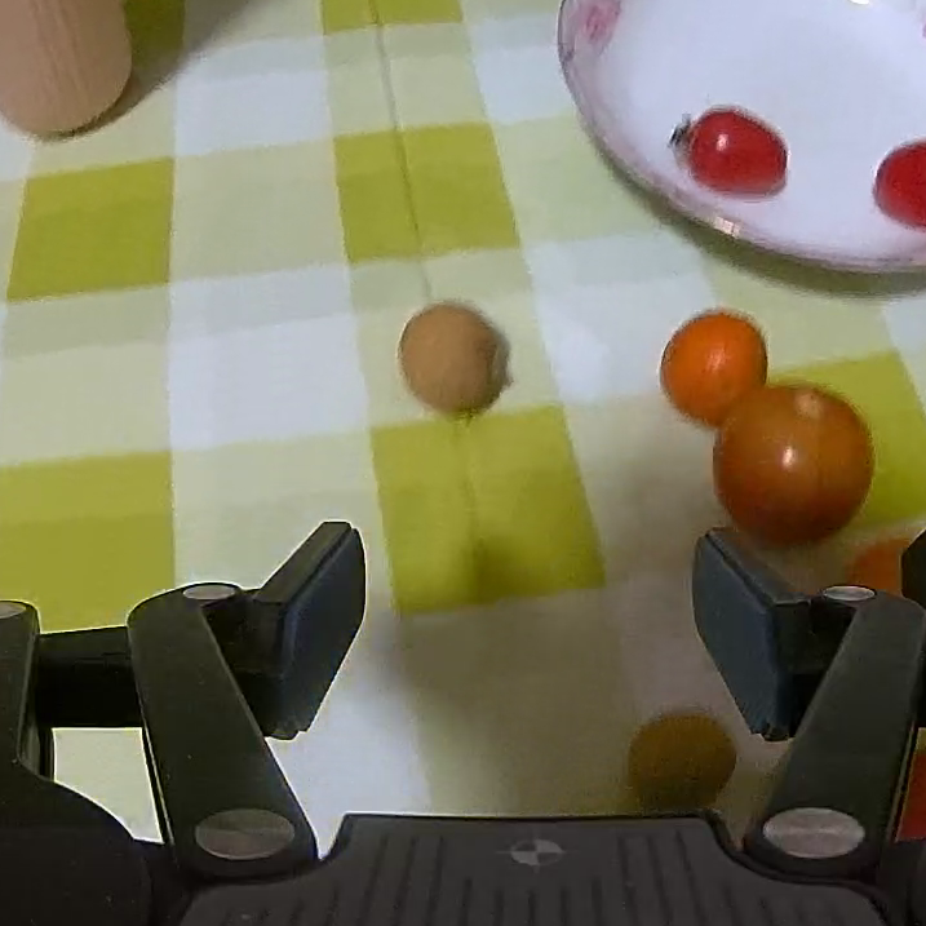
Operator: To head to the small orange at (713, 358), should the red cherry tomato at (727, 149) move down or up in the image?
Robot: down
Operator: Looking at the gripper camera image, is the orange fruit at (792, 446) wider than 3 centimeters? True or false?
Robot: true
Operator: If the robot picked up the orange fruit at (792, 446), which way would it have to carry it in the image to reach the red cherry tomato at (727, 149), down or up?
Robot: up
